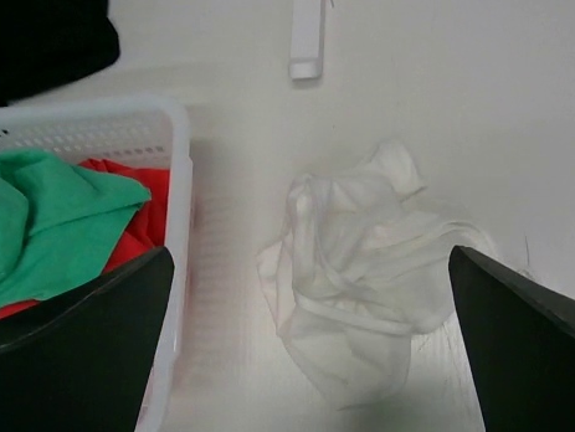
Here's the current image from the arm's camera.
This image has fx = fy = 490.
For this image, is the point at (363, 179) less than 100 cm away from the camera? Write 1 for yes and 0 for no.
1
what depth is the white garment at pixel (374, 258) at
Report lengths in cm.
41
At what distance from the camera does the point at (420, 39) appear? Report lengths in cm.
46
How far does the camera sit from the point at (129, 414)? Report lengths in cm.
12
